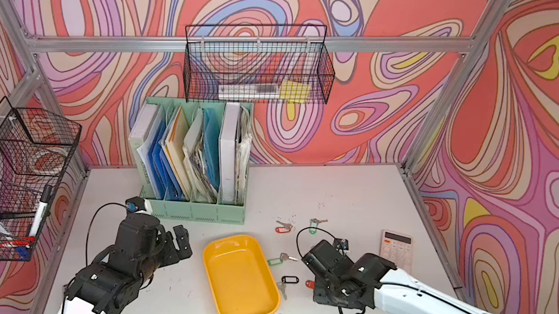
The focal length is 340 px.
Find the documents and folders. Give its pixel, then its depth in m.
(185, 154), 0.947 m
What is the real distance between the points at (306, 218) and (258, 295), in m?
0.302
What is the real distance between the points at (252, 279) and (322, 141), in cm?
55.7
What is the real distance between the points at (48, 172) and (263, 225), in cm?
61.8
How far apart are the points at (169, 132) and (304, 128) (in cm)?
47.0
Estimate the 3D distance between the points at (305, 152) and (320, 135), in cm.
8.3
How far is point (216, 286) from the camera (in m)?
0.940
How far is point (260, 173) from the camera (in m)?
1.243
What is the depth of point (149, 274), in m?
0.601
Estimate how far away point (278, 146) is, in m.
1.207
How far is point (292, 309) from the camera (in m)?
0.901
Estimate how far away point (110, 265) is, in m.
0.554
